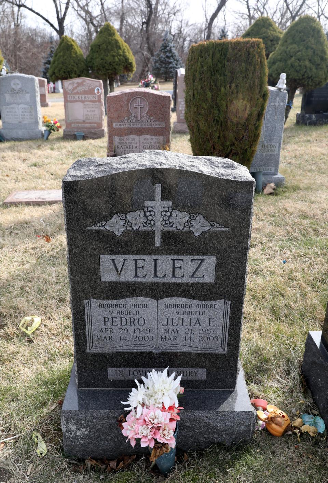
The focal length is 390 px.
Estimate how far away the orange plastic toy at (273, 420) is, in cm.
231.1
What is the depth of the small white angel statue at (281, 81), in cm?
663.7
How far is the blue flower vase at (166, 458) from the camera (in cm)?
208.6
